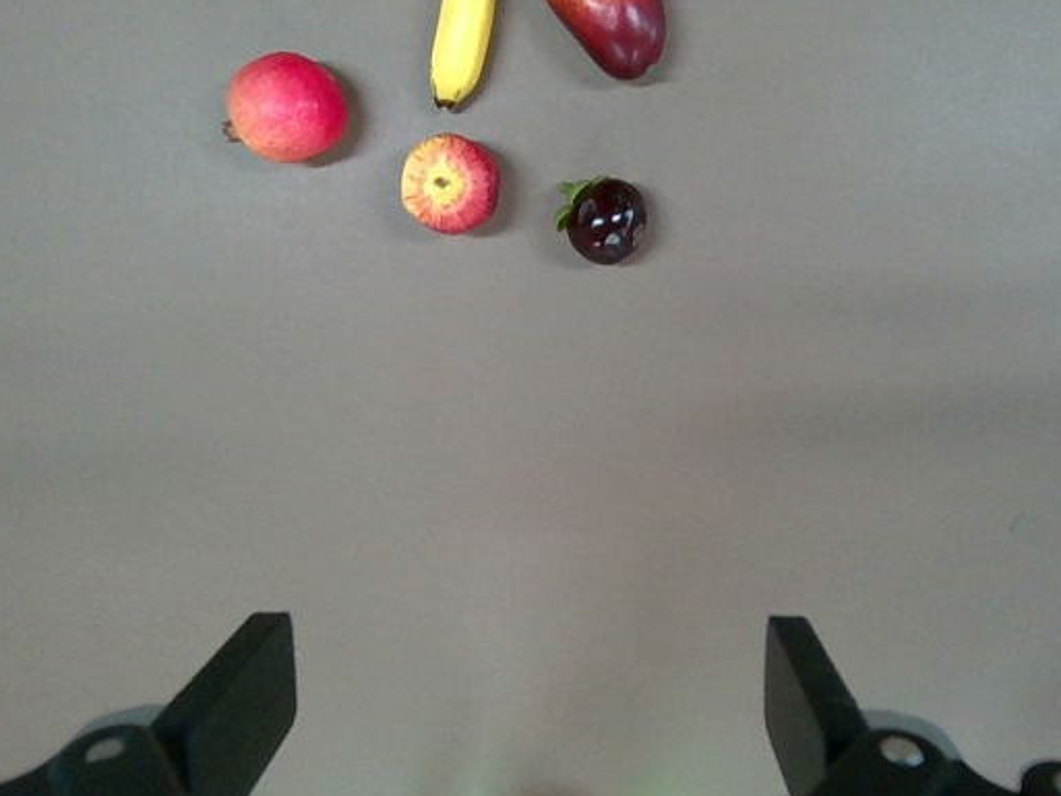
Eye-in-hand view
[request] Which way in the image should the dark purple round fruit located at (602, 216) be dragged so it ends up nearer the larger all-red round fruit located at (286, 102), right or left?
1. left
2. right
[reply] 1
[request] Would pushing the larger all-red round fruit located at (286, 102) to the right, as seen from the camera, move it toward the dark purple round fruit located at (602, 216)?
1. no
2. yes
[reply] 2
